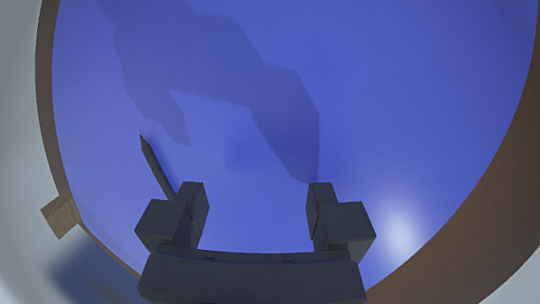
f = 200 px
Looking at the pen at (157, 170) and the spot at pixel (313, 116), what sits nearer the lens is the spot at pixel (313, 116).
The z-distance from the camera to the spot at pixel (133, 81) is 14.2cm.
From the viewpoint of this photo, the spot at pixel (424, 63) is 8.9cm away.
The spot at pixel (286, 203) appears at a camera distance of 15.2cm.
The spot at pixel (365, 122) has a depth from the camera of 11.4cm.
A string stretched from the spot at pixel (365, 122) to the pen at (157, 170) would measure 17.4cm.
As for the spot at pixel (80, 132) and the spot at pixel (136, 34), the farther away is the spot at pixel (80, 132).
The estimated distance from the spot at pixel (80, 132) to the spot at pixel (313, 116) is 30.9cm.
